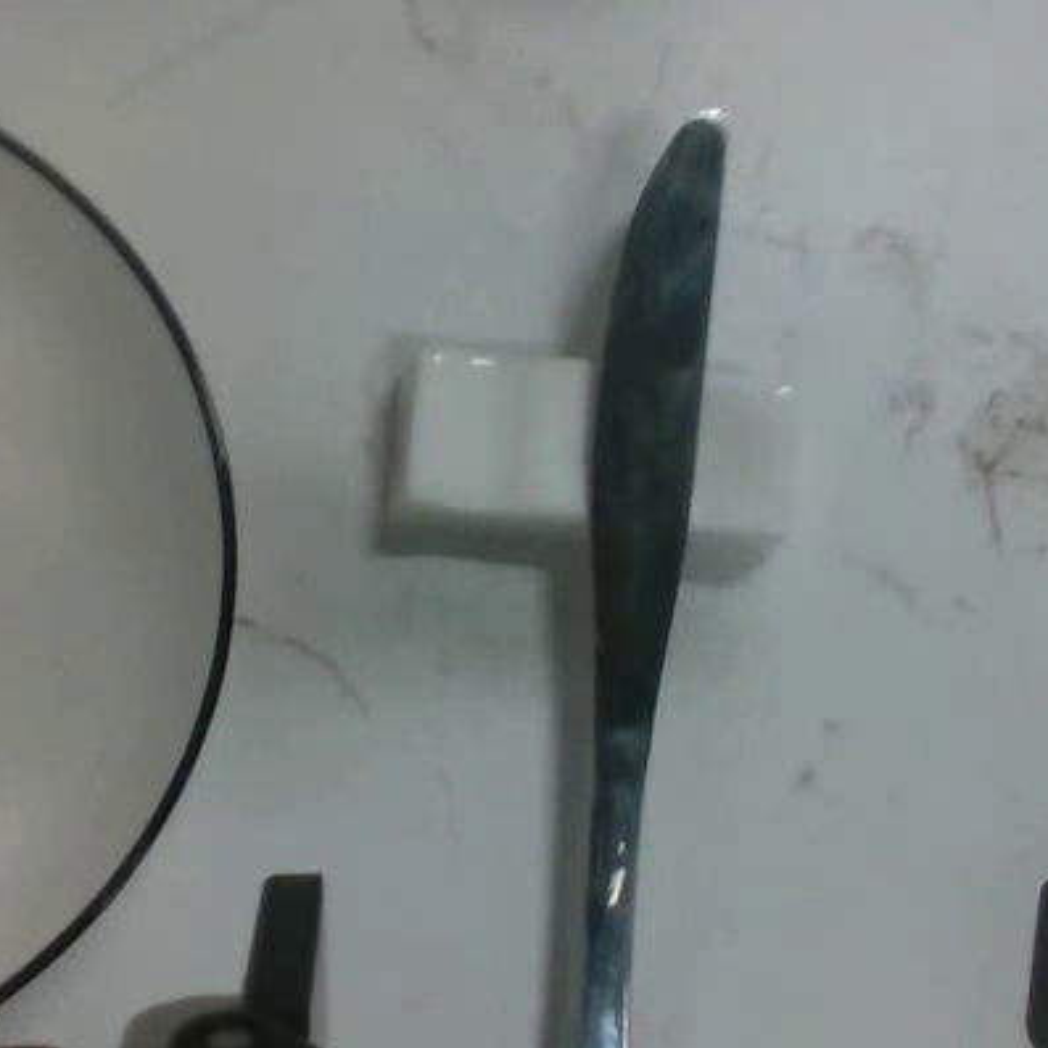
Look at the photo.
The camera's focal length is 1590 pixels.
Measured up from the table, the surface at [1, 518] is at zero centimetres.
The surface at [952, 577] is zero centimetres above the table.
